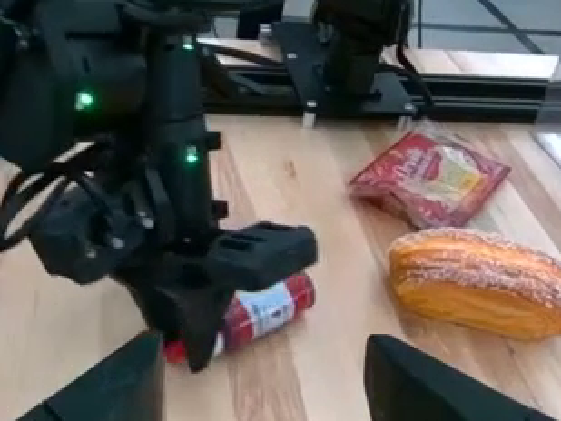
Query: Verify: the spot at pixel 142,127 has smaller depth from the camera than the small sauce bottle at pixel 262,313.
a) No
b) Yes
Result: b) Yes
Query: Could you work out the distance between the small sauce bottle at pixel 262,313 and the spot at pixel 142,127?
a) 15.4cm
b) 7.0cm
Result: a) 15.4cm
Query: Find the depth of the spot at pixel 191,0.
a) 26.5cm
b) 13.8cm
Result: a) 26.5cm
